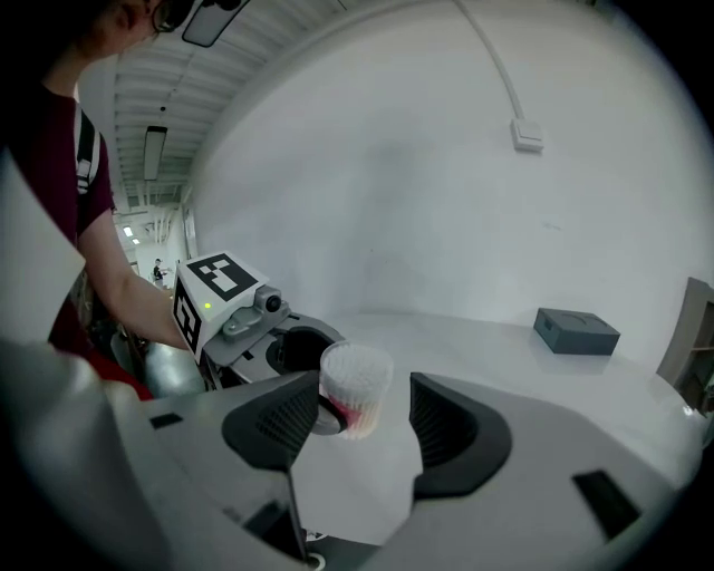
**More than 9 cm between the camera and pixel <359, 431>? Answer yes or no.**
Yes.

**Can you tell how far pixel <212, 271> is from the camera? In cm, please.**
12.3 cm.

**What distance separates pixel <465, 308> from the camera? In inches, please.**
19.6 in.

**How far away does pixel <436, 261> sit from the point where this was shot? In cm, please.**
50.8 cm.

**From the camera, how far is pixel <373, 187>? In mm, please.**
542 mm.

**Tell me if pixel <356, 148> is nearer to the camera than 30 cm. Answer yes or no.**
No.

